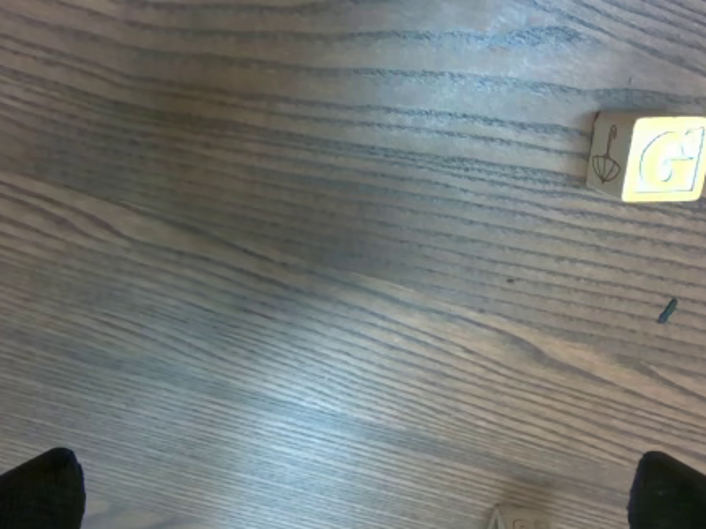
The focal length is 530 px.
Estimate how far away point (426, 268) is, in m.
0.23
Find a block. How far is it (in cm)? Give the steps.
Position in the image: (648, 154)
Edge pixels: (647, 201), (653, 115)
Span in pixels = sqrt((653 - 647)**2 + (201 - 115)**2) = 86 px
Physical span ~ 3.0 cm
Depth = focal length * physical span / span in pixels = 530 * 3.0 / 86 = 18.5 cm
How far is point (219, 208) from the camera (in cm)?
22.3
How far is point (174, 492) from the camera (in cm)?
27.8
